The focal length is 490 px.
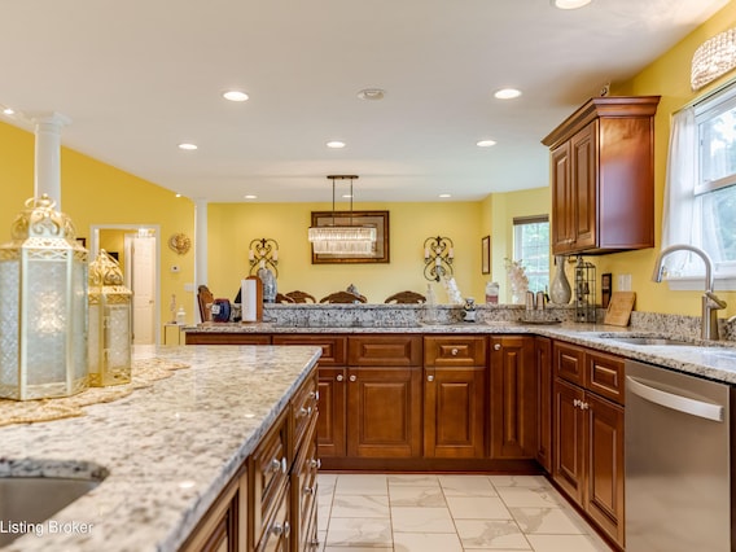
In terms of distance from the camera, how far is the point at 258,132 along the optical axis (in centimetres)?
396

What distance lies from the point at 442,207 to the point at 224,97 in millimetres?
4760

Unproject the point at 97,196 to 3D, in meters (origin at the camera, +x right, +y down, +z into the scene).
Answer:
(-4.00, -1.18, 7.14)

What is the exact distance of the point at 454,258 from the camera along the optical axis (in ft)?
24.6

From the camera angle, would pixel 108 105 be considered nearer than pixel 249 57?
No

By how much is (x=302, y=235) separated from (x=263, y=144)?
129 inches

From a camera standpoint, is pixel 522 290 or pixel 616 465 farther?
pixel 522 290

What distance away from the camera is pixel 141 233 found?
8.19m

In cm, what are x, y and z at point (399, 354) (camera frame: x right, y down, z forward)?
(20, 50, 312)

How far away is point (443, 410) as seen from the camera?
122 inches

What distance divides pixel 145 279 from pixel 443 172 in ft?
18.2

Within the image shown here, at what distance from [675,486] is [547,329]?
51.9 inches

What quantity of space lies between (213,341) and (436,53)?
2.22 m

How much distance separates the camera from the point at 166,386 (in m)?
1.21

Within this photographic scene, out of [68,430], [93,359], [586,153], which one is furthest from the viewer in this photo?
[586,153]

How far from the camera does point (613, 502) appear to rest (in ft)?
6.80

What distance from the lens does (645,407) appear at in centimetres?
180

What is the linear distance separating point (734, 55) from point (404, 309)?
7.68 feet

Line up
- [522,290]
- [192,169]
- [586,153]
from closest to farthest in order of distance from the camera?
[586,153]
[522,290]
[192,169]

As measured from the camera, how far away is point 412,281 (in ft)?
24.6

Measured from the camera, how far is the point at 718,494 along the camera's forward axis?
144cm

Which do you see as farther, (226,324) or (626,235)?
(226,324)

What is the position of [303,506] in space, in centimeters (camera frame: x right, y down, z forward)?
(-21, 75, 159)
